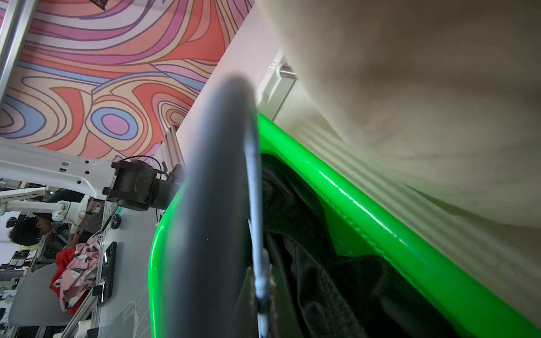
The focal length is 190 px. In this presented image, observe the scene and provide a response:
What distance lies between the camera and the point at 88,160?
1.110 feet

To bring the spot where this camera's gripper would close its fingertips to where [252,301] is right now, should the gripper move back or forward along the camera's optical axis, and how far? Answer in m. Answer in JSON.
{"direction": "back", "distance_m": 0.025}

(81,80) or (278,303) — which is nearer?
(278,303)

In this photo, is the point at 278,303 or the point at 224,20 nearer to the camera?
the point at 278,303

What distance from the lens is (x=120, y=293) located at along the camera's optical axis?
52.6 cm

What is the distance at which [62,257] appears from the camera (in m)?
0.883

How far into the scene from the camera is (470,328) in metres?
0.087

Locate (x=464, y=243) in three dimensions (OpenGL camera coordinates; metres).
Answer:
(0.160, -0.055, -0.149)

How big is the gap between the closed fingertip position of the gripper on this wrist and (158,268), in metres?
0.225

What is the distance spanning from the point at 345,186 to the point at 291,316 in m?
0.091

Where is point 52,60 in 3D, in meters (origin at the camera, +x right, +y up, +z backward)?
(-0.508, 0.247, -0.460)

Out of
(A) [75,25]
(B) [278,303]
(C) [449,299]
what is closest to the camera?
(B) [278,303]

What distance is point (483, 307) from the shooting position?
0.085m

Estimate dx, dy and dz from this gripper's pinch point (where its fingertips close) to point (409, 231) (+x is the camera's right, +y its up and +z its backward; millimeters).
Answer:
(84, 17, -12)

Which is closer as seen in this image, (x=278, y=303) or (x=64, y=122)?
(x=278, y=303)

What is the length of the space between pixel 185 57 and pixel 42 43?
31.3cm

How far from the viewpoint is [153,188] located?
0.408 meters

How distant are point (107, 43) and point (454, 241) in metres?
0.738

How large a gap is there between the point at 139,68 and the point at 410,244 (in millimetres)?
690

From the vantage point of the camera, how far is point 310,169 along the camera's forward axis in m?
0.153

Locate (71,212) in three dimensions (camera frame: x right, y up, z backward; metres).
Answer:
(-1.014, -0.217, -1.012)

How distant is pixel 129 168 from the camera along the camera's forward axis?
373 millimetres

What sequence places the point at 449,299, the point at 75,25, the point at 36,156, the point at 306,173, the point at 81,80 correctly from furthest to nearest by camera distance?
the point at 81,80
the point at 75,25
the point at 36,156
the point at 306,173
the point at 449,299

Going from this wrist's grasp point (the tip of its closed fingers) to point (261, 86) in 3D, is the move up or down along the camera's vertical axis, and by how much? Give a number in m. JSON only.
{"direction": "up", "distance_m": 0.181}

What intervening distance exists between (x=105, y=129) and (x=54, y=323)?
84.3 cm

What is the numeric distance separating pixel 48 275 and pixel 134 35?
109.2 centimetres

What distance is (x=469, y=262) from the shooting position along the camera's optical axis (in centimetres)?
14.5
